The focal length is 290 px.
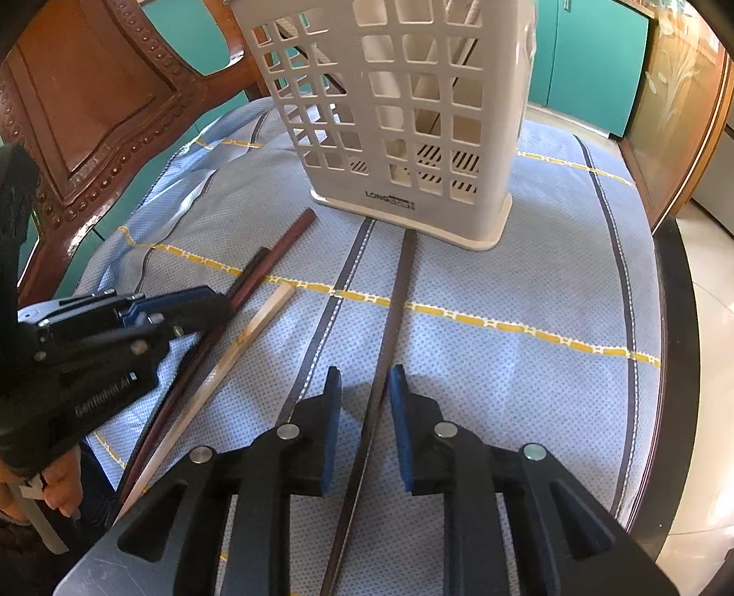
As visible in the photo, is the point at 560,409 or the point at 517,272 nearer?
the point at 560,409

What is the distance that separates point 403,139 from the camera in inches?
4.91

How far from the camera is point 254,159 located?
0.757ft

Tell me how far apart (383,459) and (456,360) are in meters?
0.054

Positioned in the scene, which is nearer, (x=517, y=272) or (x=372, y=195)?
(x=517, y=272)

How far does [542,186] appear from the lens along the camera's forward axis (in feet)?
0.564

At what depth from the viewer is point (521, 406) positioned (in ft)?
0.358

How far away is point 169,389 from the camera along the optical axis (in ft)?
0.451

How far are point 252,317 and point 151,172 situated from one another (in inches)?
8.60

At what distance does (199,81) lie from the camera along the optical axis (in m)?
0.191

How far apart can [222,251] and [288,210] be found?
2.17 inches

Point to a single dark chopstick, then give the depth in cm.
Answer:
(396, 302), 14.7 cm

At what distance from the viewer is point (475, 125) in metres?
0.099

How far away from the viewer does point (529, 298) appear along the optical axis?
13.4cm

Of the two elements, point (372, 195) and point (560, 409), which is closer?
point (560, 409)

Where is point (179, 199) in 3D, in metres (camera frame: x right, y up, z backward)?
(-0.182, 0.097, -0.232)

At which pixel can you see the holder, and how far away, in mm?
(406, 112), 106 mm

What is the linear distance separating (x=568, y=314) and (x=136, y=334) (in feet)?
0.647

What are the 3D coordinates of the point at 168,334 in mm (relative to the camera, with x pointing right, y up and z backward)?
(-87, -16, -106)

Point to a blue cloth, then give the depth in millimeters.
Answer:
(539,278), 138 millimeters
